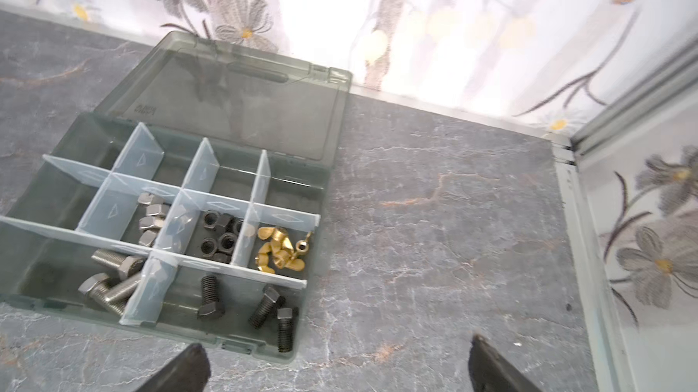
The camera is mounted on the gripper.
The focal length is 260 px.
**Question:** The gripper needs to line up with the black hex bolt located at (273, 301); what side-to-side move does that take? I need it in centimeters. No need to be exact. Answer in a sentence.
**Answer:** The TCP must translate sideways to align with the black hex bolt located at (273, 301), by 7cm to the left.

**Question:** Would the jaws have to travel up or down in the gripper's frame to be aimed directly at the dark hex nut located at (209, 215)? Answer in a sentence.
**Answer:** To aim directly at the dark hex nut located at (209, 215), the end effector must shift, in its own frame, down.

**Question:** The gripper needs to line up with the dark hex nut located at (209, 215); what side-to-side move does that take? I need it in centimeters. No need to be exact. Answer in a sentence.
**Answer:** The TCP must translate sideways to align with the dark hex nut located at (209, 215), by 15cm to the left.

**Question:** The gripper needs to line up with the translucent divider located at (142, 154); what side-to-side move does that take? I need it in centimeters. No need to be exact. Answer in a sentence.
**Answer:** The TCP must translate sideways to align with the translucent divider located at (142, 154), by 23cm to the left.

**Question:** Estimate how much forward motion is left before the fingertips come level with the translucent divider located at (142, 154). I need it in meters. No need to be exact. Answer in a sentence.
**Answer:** For the fingertips to be even with the translucent divider located at (142, 154), the arm must advance 0.24m.

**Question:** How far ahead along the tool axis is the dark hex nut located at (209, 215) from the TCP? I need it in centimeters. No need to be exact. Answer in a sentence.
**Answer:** The axial distance from the jaws to the dark hex nut located at (209, 215) is 21cm.

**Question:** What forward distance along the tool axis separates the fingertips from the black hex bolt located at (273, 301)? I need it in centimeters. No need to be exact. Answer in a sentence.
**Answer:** The fingertips would draw even with the black hex bolt located at (273, 301) after a forward move of 14cm.

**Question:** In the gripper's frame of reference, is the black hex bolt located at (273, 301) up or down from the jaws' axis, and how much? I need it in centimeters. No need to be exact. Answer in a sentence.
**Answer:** The gripper's vertical error to the black hex bolt located at (273, 301), expressed in its own frame, is 11cm down.

